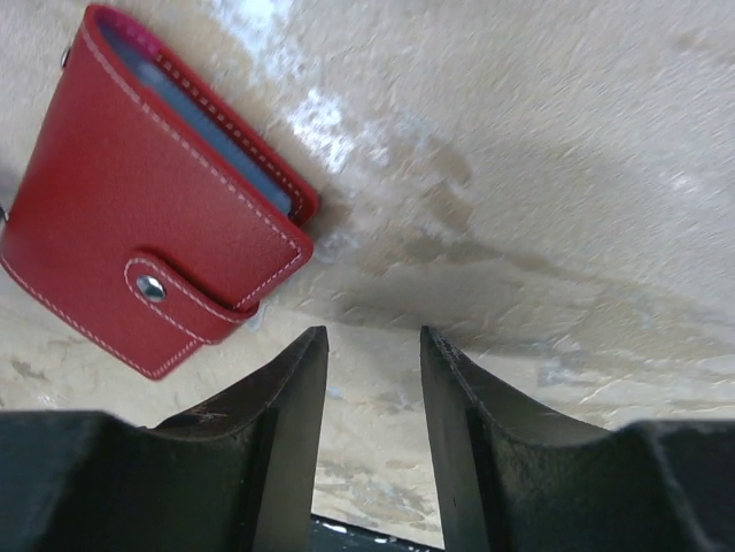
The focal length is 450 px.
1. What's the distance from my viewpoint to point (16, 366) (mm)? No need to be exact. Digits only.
244
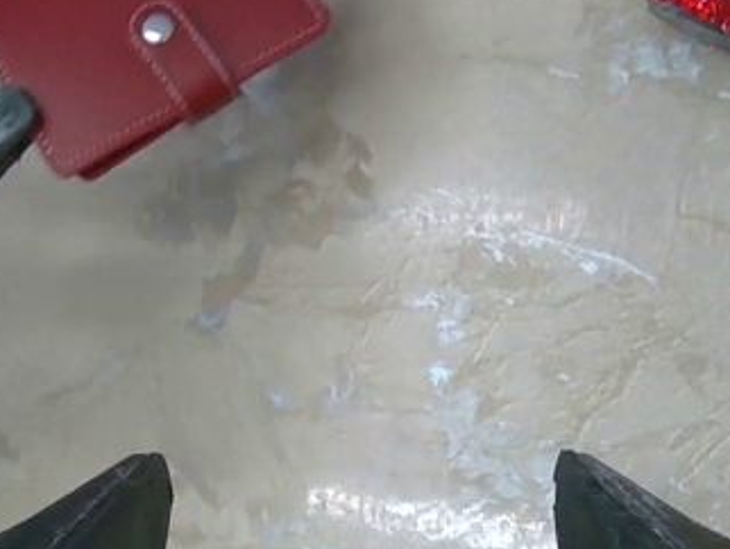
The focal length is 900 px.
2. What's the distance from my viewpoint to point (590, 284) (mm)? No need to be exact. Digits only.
296
